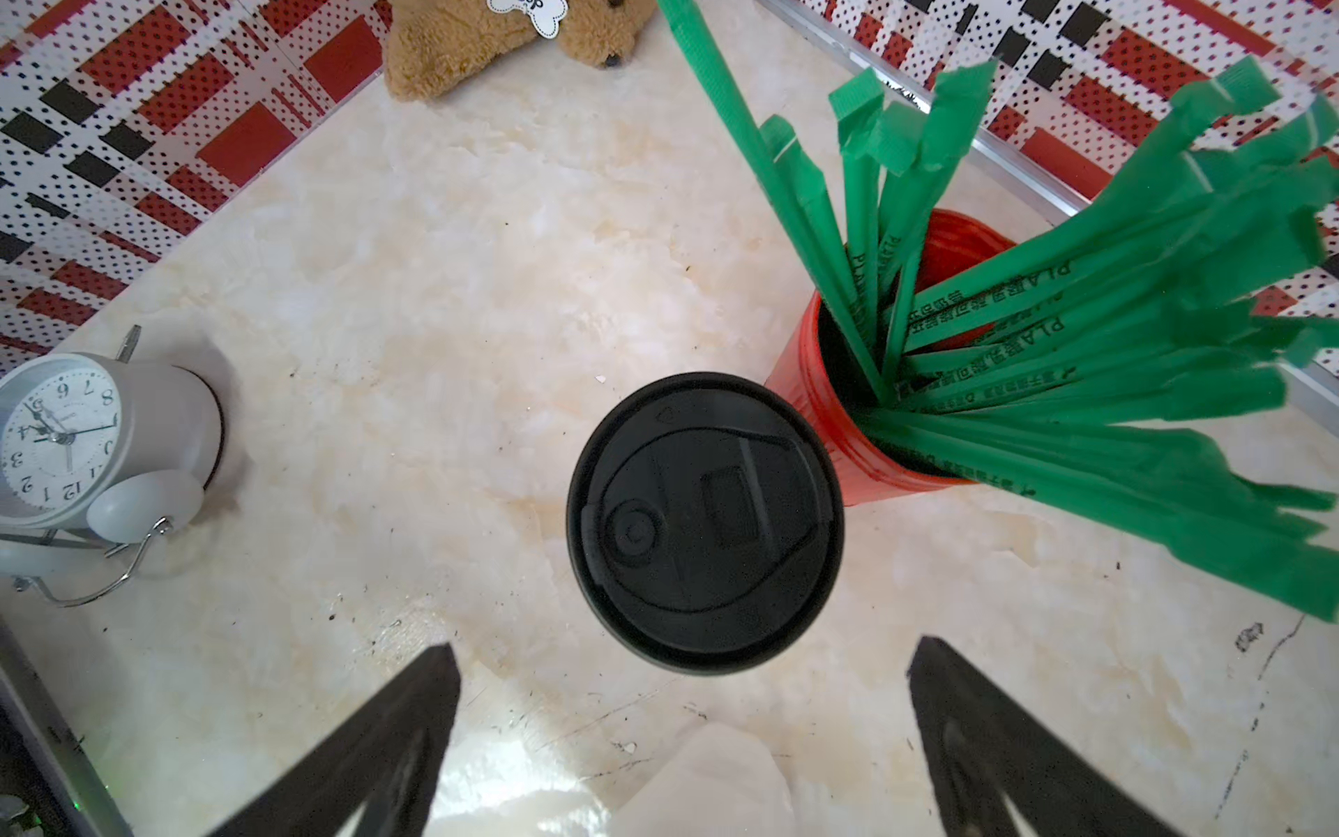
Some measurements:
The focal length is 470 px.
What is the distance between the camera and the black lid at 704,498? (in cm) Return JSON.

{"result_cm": 14.0}

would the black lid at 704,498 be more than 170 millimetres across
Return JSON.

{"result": false}

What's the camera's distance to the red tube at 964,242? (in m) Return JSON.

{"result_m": 0.203}

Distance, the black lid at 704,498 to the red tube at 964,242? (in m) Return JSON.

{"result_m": 0.161}

